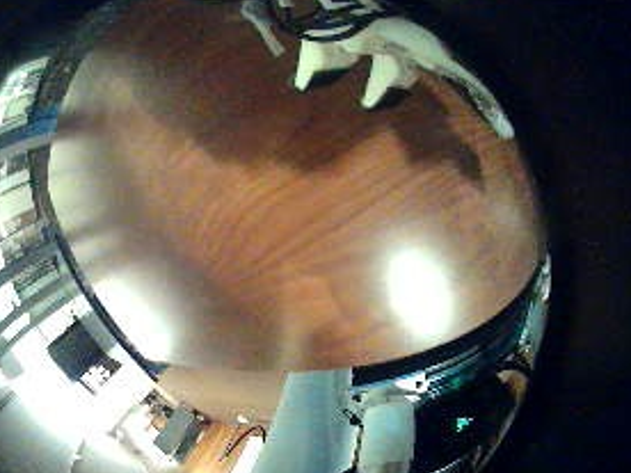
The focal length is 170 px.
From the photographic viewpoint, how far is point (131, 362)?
299 millimetres

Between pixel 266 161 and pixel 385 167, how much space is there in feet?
0.21

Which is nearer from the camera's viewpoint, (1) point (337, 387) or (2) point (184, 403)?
(1) point (337, 387)

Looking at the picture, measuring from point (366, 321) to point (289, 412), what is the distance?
3.099 feet

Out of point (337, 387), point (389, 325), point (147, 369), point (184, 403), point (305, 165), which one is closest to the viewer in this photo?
point (305, 165)

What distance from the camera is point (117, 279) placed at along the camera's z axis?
0.435 feet

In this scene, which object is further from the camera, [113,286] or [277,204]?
[113,286]

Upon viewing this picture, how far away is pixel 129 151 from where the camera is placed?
0.282 ft

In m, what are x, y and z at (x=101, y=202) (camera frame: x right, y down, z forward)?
(-0.238, -0.062, 0.098)

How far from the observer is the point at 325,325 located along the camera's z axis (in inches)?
4.93

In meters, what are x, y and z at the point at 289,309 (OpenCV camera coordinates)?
(-0.017, 0.055, 0.123)

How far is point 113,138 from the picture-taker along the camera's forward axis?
0.260ft

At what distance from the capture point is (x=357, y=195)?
0.325ft

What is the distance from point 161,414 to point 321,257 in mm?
9082

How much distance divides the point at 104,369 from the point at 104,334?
6047 mm

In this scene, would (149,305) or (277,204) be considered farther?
(149,305)

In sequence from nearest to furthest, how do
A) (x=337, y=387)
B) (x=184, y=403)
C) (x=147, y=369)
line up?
(x=147, y=369)
(x=337, y=387)
(x=184, y=403)

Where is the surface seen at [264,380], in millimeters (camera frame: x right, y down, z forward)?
(-412, 1499, 1347)

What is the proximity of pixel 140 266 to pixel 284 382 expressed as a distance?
6.035 ft

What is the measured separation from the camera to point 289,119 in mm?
88

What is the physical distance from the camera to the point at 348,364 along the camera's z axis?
0.450ft

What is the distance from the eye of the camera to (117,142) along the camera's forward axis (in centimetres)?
8.2
